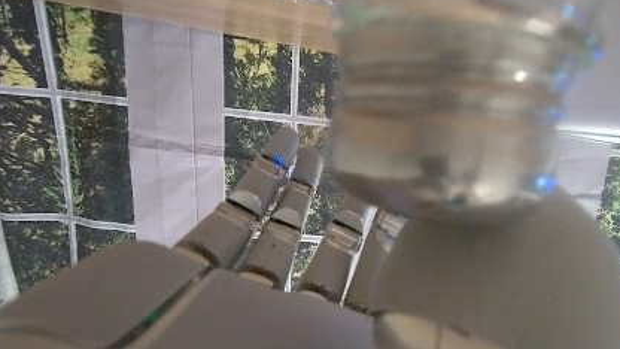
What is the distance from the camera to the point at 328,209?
61.1 centimetres

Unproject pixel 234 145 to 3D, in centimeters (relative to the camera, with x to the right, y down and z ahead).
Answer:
(-12.2, -4.2, 60.7)

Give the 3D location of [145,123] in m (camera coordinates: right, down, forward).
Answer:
(-0.264, -0.073, 0.614)

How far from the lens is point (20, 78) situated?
2.035ft

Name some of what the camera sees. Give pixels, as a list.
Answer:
- clear glass bottle [467,76]

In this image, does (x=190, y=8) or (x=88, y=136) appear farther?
(x=88, y=136)

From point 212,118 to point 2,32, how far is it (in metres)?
0.31

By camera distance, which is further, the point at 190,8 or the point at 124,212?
the point at 124,212

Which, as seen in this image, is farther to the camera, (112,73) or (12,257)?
(12,257)

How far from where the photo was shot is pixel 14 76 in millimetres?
620

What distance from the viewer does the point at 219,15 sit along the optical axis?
0.46 metres

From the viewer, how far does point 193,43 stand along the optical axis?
589 millimetres

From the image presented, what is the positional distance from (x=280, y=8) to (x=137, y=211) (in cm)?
43.9

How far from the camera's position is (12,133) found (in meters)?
0.64

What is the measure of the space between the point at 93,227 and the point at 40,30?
0.29 metres

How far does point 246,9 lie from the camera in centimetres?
40.0

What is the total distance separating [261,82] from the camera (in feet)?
1.93

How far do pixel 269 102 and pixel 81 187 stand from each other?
0.35m
